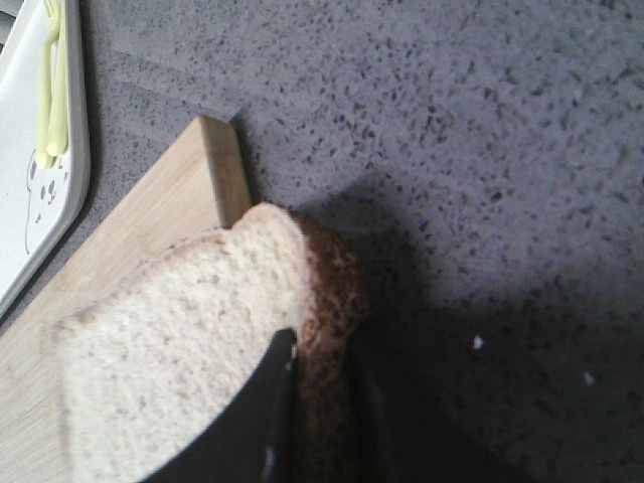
1. Camera distance of the surface at (398,106)?
A. 28.6cm
B. 14.6cm
B
2. Quick one: the surface at (288,357) or the surface at (148,431), which is farther out from the camera?
A. the surface at (148,431)
B. the surface at (288,357)
A
3. What's the distance between the surface at (513,228) and the surface at (128,308)?
A. 20.3cm
B. 7.6cm
C. 12.4cm
D. 33.3cm
C
4. Estimate the camera's range to the surface at (128,308).
A. 16.8cm
B. 25.2cm
C. 11.2cm
D. 7.5cm
A
5. By how much does the camera's distance to the surface at (46,190) exceed its distance to the surface at (368,156)?
A. 40.1cm
B. 10.3cm
C. 20.3cm
C
